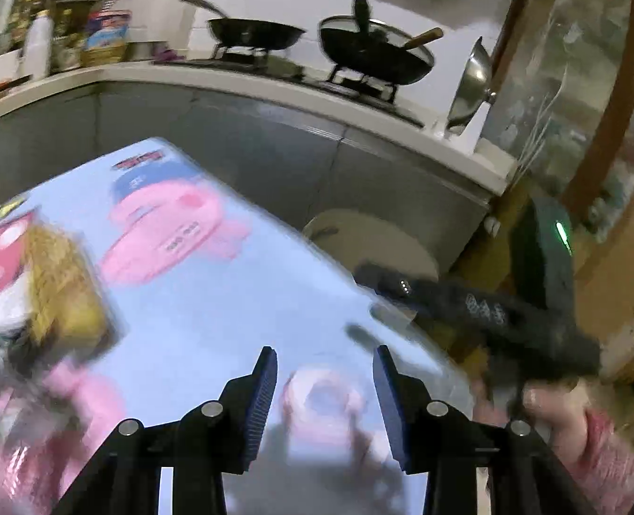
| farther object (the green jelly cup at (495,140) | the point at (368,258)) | no green jelly cup in view |
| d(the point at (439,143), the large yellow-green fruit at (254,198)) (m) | not in this picture |
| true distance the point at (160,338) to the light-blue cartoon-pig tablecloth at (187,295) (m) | 0.05 |
